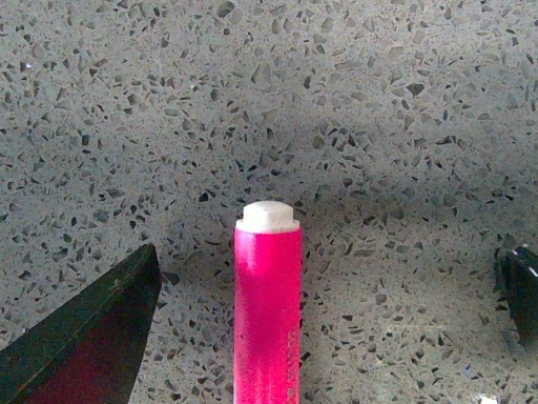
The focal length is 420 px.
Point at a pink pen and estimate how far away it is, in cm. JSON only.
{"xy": [267, 236], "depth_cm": 9.3}
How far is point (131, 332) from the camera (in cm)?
8.6
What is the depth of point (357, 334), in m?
0.103
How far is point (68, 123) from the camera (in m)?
0.108
